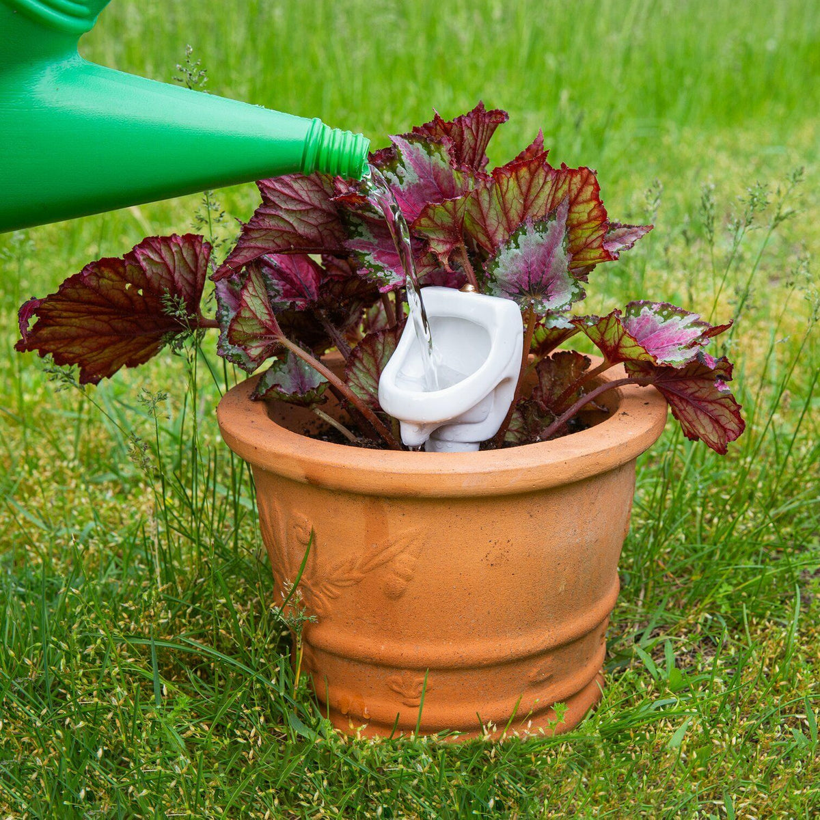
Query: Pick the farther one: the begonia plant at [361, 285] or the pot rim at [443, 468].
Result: the begonia plant
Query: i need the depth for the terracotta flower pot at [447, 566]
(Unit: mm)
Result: ~779 millimetres
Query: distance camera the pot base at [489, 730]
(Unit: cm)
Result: ~82.5 centimetres
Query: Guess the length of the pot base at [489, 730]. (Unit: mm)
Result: ~152 millimetres
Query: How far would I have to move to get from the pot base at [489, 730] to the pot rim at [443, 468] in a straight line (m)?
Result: ~0.171 metres
